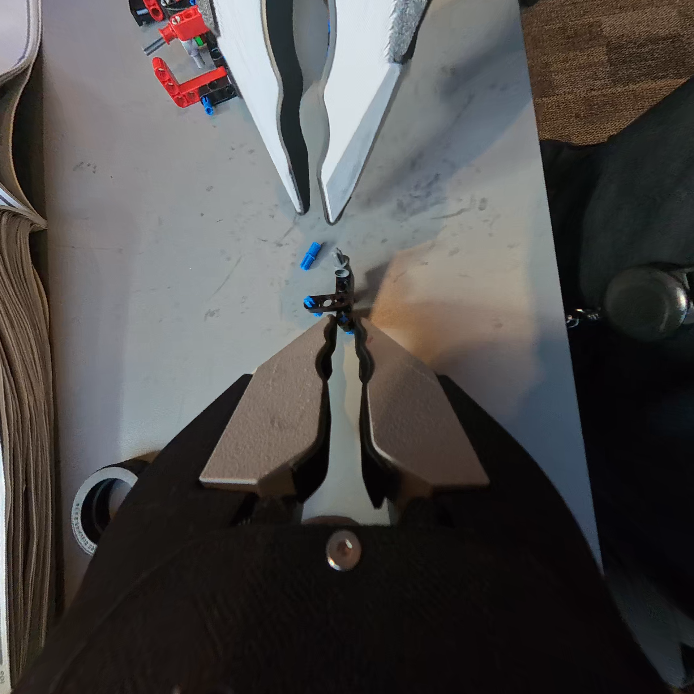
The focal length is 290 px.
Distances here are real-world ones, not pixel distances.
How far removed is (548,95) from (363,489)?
1.245m

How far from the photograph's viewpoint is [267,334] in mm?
161

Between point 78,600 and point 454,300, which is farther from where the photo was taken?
point 454,300

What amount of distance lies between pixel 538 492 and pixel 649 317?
106mm

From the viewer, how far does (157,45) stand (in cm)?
17.9

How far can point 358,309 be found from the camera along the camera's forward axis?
15.7 centimetres

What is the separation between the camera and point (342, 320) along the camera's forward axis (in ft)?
0.454

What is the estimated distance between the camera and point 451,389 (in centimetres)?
9.0

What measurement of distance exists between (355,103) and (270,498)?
0.398ft

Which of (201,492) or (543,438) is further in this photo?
(543,438)

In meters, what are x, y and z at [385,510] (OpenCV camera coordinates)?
(0.019, 0.079, 0.141)

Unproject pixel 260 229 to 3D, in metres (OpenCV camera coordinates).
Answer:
(-0.051, -0.069, 0.170)

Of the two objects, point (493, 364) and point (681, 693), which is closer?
point (493, 364)

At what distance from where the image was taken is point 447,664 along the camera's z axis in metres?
0.039

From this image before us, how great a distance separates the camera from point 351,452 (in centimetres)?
14.6

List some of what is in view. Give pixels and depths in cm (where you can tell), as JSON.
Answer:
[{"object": "grey connector", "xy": [341, 264], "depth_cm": 13.8}, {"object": "small black L-shaped lego beam", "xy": [330, 300]}, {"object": "loose blue pin", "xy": [311, 256], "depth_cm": 15.8}]

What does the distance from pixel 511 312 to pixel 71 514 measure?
25.7 centimetres

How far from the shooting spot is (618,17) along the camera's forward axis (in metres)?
0.873
